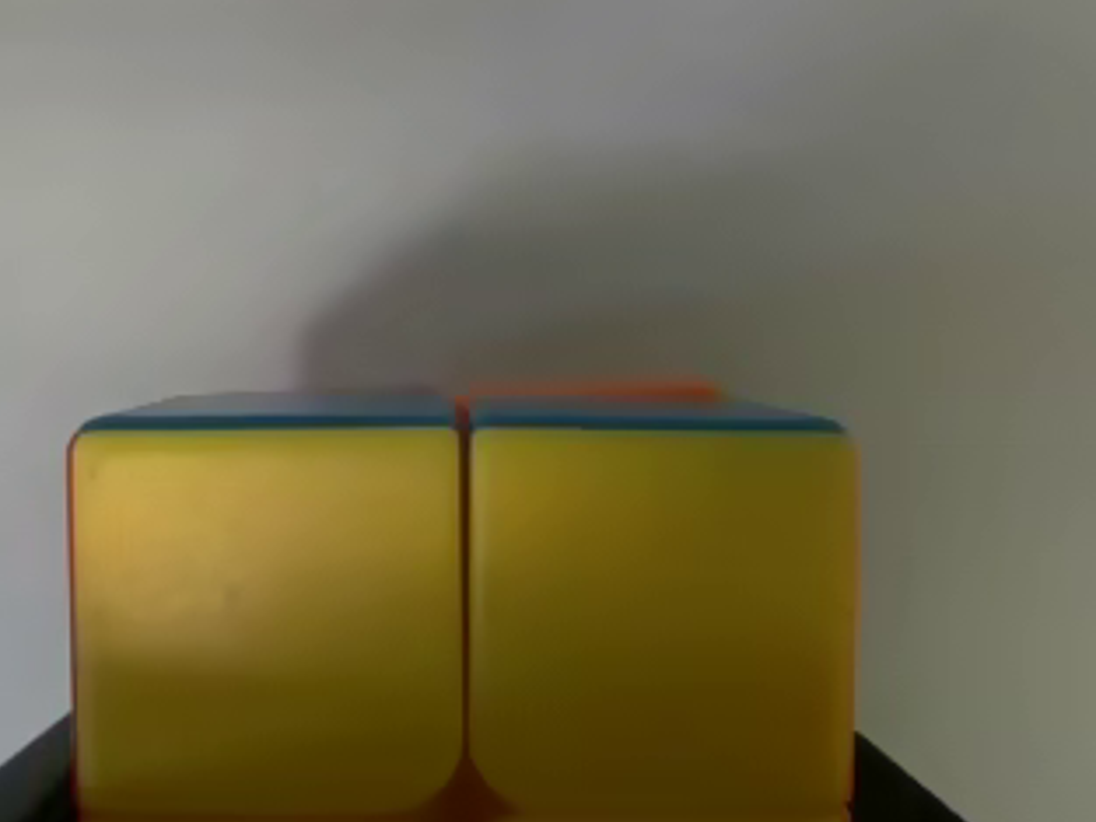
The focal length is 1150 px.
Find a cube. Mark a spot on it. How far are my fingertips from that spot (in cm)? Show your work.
Where the fingertips would meet: at (466, 716), depth ≈ 9.9 cm
Cube: at (264, 498), depth ≈ 7.9 cm
Ahead = object depth − fingertip depth = 7.9 − 9.9 = -2.0 cm
Right of the fingertips ≈ -1.4 cm
Down from the fingertips ≈ -2.1 cm
Straight-line distance = √(ahead² + right² + down²) = √((-2.0)² + (-1.4)² + (-2.1)²) = 3.2 cm
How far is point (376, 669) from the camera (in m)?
0.08
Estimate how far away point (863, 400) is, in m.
0.14
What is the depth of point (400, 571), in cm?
7.9
